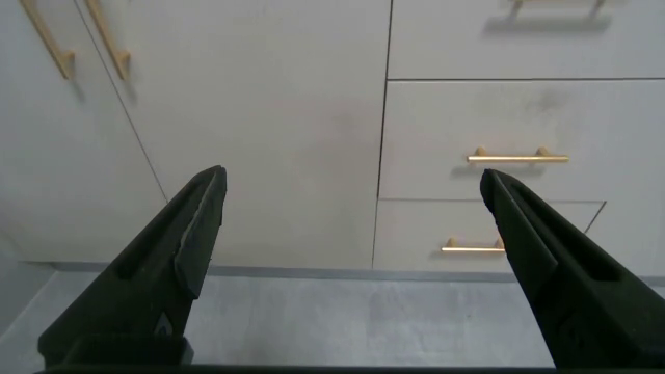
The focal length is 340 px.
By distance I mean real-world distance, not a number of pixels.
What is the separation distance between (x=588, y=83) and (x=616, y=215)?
292 mm

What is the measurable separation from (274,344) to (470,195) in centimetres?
49.4

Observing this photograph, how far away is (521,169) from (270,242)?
18.07 inches

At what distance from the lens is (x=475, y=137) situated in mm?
494

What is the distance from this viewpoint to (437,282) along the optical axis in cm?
78.2

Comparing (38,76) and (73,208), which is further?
(73,208)

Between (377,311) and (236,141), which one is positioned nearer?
(236,141)

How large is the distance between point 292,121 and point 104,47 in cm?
26.2

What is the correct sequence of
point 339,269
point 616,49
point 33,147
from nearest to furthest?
point 616,49
point 33,147
point 339,269

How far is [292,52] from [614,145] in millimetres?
487

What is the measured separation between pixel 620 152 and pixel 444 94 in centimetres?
29.9

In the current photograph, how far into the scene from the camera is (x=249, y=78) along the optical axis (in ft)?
1.488

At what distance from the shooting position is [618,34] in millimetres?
402

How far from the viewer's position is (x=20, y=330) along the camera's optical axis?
78.1 cm

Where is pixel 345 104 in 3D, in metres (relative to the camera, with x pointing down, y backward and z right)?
(-0.115, -0.469, 0.019)

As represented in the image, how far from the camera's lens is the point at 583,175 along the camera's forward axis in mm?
536

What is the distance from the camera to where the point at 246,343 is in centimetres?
72.6

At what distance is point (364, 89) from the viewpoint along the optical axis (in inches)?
17.90

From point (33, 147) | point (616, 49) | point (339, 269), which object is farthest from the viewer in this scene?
point (339, 269)

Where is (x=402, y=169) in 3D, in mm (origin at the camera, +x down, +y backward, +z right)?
(-28, -535, 111)

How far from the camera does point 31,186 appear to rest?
2.024 ft

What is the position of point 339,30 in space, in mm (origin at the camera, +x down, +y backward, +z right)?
(-189, -409, 9)

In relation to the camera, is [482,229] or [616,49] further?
[482,229]
